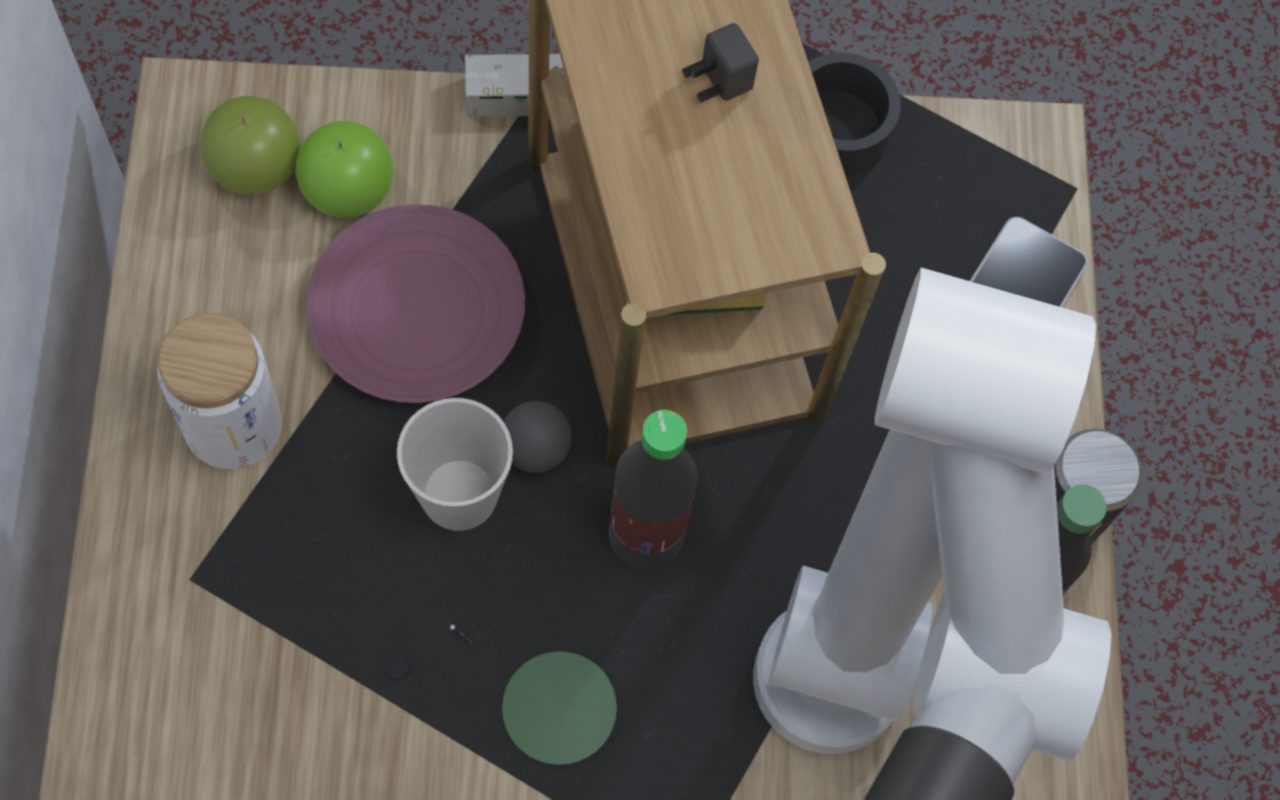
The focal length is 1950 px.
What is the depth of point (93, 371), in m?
1.83
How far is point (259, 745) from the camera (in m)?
1.48
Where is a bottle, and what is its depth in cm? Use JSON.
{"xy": [653, 494], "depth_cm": 139.8}
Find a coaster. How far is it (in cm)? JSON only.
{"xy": [559, 708], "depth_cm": 149.5}
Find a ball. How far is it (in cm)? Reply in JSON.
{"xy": [538, 436], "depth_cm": 152.1}
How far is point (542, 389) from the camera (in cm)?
159.5
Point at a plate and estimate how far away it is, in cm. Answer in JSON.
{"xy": [415, 303], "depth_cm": 161.3}
